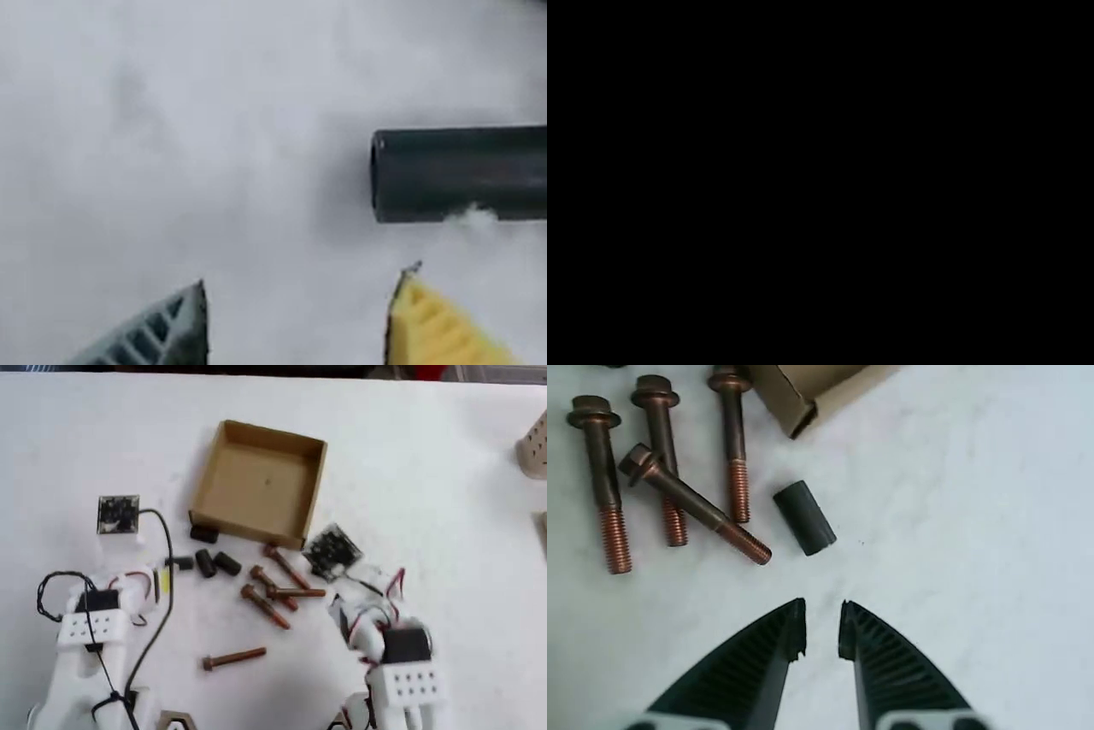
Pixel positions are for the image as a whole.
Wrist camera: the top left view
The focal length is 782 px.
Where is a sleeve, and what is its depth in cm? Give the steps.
Position in the image: (469, 174)
Endpoints: (469, 128), (471, 208)
Apparent size = √((471 - 469)² + (208 - 128)²) = 80 px
True size ≈ 1.5 cm
Distance from the camera = focal length · true size / apparent size = 782 · 1.5 / 80 = 14.7 cm
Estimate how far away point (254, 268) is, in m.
0.156
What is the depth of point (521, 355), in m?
0.152
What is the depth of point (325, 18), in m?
0.162
